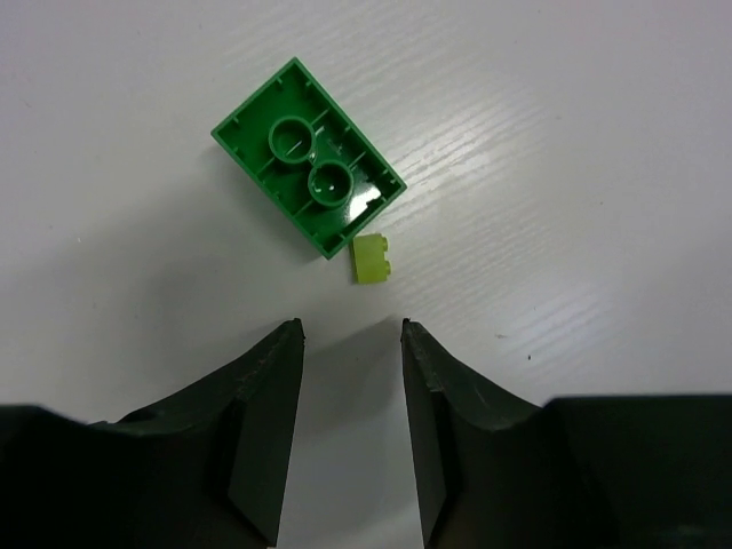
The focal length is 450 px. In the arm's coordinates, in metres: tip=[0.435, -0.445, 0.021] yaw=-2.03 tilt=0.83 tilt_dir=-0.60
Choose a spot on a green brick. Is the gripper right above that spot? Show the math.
Green brick: at (291, 137)
Spot straight below the gripper: (348, 328)
Error right in the picture ≈ -0.018 m
Error up in the picture ≈ 0.059 m
Picture right, in the arm's axes = (cos(yaw), sin(yaw)) = (cos(-2.03), sin(-2.03)) = (-0.443, -0.896)
Picture up, in the arm's axes = (-sin(yaw), cos(yaw)) = (0.896, -0.443)
Move = error right * picture right + error up * picture up = -0.018 * (-0.443, -0.896) + 0.059 * (0.896, -0.443) = (0.061, -0.010) m
Goal = tip + move = (0.435, -0.445) + (0.061, -0.010) = (0.496, -0.455) m
Length of the move = sqrt(0.061^2 + (-0.010)^2) = 0.062 m
Lined up (within 0.02 m)? 0.062 >= 0.02, so no
